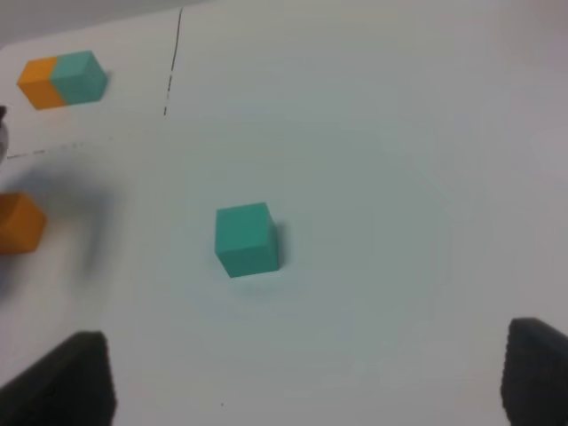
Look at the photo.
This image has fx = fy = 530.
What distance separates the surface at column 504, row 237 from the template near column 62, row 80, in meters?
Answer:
about 0.47 m
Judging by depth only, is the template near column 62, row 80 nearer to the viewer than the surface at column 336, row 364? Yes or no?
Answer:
no
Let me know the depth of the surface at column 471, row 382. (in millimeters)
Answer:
about 341 mm
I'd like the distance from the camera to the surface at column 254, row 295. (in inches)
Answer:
about 16 in
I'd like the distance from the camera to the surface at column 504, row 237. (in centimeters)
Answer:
about 40 cm
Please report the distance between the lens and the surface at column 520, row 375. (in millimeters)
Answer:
about 112 mm
